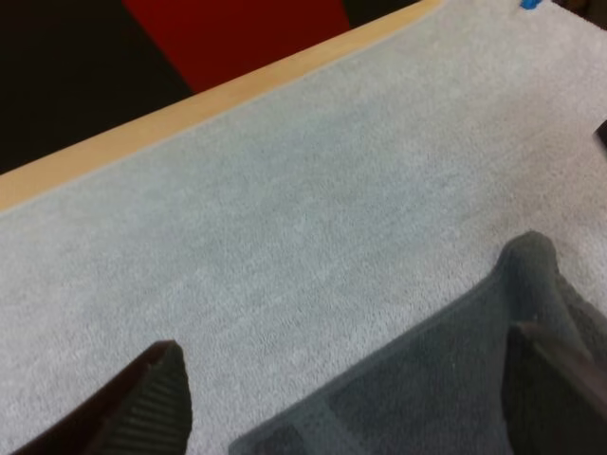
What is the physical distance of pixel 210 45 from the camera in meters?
0.874

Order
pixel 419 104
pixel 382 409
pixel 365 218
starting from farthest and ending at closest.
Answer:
pixel 419 104 > pixel 365 218 > pixel 382 409

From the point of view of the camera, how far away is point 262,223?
1.467ft

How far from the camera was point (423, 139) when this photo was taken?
0.503 metres

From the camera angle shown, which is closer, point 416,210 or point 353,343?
point 353,343

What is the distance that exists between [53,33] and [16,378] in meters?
0.502

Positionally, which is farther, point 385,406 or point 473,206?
point 473,206

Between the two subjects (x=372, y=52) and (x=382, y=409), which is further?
(x=372, y=52)

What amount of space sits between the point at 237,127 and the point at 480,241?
0.760ft

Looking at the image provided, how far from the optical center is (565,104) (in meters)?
0.529

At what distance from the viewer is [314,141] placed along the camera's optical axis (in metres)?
0.503

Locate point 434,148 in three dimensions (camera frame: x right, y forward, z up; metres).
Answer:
(0.102, 0.497, 0.077)

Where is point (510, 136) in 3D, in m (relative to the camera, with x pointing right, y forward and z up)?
(0.169, 0.504, 0.087)

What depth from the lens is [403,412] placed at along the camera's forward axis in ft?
1.162

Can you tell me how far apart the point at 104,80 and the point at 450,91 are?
0.498 meters

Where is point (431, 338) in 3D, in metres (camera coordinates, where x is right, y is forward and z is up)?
(0.077, 0.385, -0.067)

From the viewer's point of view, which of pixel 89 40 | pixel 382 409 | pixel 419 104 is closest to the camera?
pixel 382 409

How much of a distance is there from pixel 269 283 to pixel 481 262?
0.155 meters

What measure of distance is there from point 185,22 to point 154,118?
0.365 meters

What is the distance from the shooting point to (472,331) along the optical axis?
1.274ft

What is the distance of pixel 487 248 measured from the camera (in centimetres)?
43.1

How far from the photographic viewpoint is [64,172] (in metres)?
0.483

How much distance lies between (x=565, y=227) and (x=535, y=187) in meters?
0.044
